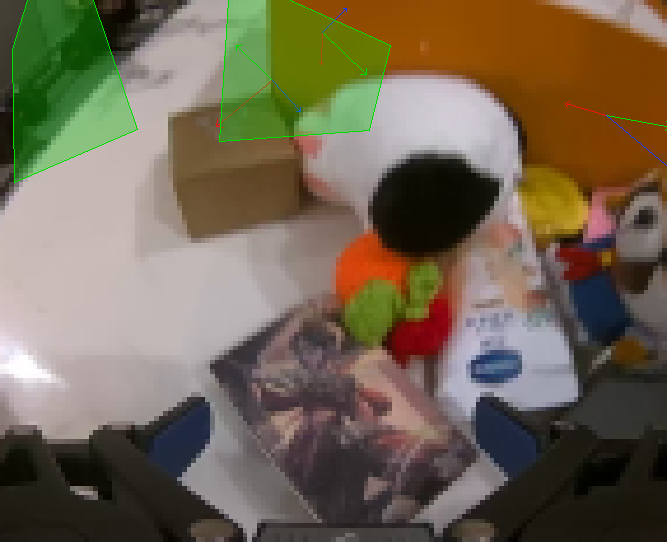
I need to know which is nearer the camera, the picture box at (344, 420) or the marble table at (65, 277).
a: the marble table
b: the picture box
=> b
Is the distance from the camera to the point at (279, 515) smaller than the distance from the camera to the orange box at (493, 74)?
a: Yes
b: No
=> a
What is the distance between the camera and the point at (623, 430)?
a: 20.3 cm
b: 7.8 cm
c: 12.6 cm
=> c
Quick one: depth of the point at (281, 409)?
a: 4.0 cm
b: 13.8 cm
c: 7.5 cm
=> b
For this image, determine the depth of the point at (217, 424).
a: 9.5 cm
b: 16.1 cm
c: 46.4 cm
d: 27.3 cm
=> b
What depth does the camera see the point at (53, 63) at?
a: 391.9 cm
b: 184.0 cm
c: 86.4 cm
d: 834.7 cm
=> b
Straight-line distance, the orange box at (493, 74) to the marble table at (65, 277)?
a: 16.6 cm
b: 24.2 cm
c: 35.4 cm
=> b
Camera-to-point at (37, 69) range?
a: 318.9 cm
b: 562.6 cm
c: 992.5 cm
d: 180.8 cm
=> d
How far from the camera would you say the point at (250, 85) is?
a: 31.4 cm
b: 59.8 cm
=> a
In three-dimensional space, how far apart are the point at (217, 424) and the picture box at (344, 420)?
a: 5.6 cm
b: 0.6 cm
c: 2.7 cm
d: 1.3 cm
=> a
